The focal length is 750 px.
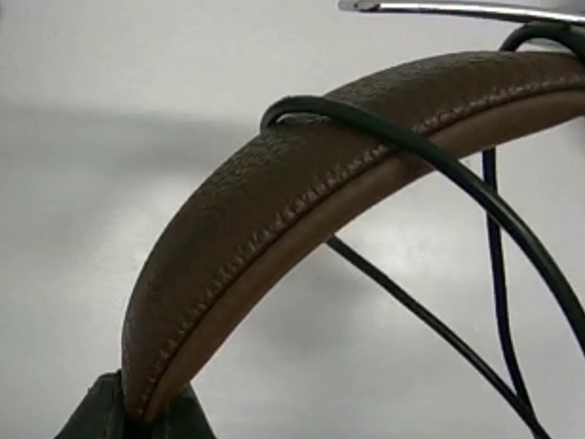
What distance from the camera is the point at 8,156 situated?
285 millimetres

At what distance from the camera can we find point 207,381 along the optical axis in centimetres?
30.8

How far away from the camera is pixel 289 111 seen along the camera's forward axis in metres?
0.12

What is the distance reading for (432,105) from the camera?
116 mm

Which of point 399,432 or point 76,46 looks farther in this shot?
point 399,432

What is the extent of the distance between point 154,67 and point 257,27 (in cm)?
4.6

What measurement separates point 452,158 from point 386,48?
0.764 feet

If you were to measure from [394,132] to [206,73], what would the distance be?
0.21 m

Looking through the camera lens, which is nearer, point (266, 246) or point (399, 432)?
point (266, 246)

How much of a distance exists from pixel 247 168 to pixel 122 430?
45mm

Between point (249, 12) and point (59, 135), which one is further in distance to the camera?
point (249, 12)

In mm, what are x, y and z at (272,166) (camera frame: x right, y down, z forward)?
(-3, -8, 117)

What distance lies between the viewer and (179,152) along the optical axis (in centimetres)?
30.6

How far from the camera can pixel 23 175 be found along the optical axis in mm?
287

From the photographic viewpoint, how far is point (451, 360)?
1.122 ft

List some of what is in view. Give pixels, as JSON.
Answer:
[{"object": "thin black cable", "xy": [500, 280]}]

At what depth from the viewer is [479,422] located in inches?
13.62

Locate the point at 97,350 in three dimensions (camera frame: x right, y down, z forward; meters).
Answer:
(-0.079, 0.053, 0.294)
